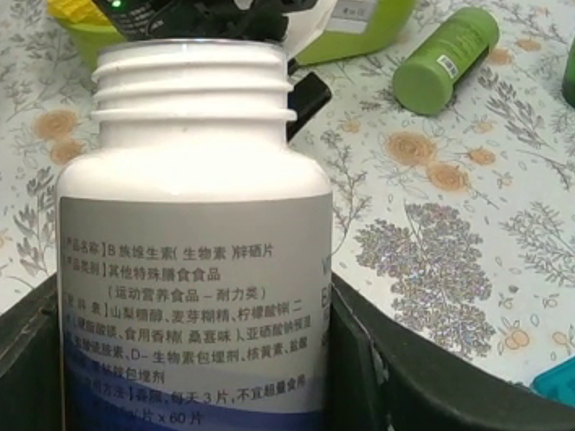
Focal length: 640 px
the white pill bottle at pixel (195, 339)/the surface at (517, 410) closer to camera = surface at (517, 410)
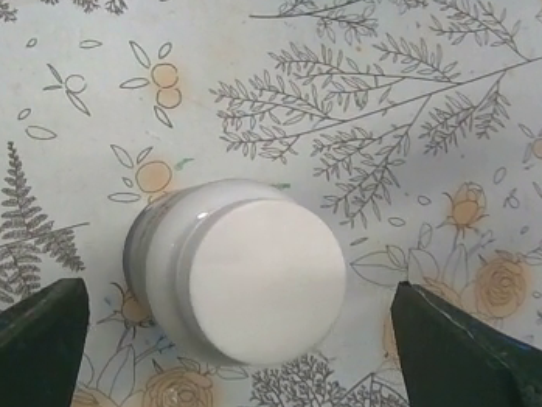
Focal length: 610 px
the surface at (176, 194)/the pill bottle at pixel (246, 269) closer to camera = pill bottle at pixel (246, 269)
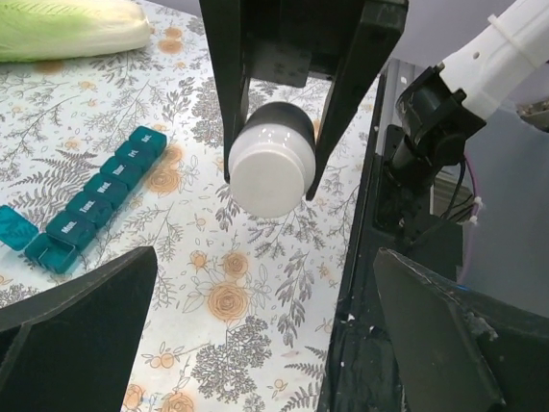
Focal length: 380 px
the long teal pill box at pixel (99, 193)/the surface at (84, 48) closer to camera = long teal pill box at pixel (99, 193)
